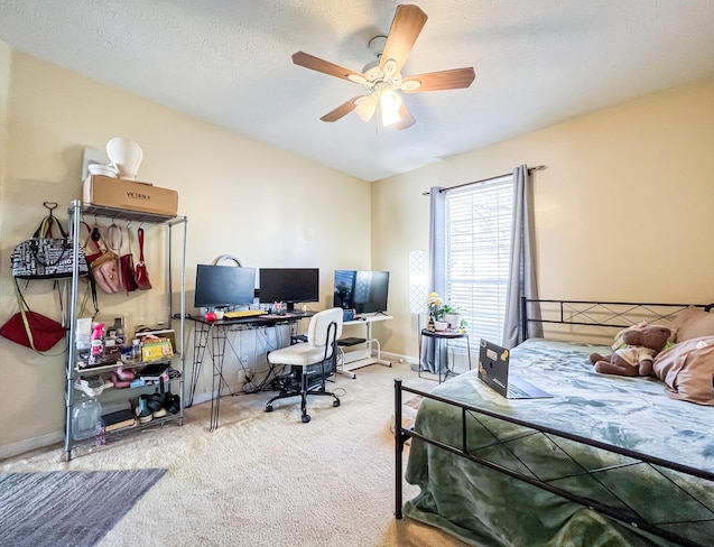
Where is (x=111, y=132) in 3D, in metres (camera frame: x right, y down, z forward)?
(-2.04, -1.17, 2.53)

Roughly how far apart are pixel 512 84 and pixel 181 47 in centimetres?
251

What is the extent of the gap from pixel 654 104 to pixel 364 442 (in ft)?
12.2

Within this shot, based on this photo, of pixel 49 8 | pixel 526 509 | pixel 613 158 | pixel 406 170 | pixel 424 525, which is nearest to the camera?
pixel 526 509

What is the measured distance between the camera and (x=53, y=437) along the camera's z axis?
2236mm

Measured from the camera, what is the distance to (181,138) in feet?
9.57

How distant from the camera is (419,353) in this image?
388 cm

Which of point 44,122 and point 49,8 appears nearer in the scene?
point 49,8

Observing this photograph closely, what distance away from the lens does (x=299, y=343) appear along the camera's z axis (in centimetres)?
329

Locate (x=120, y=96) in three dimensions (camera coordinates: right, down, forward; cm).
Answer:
(-200, -149, 257)

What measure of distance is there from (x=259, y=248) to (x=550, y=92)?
316cm

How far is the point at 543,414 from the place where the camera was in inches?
52.5

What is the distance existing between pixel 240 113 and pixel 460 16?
2.05m

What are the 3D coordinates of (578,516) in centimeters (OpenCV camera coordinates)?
(73, 80, 101)

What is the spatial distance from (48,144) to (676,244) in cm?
499

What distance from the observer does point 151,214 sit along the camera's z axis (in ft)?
7.80

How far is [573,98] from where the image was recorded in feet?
8.78

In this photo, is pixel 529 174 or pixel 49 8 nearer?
pixel 49 8

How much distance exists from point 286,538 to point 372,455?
2.63 feet

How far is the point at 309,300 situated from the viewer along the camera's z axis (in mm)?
3570

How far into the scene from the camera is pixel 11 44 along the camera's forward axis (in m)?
2.08

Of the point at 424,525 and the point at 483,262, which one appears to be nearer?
the point at 424,525

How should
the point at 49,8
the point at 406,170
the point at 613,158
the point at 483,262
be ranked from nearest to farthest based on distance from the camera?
the point at 49,8 < the point at 613,158 < the point at 483,262 < the point at 406,170
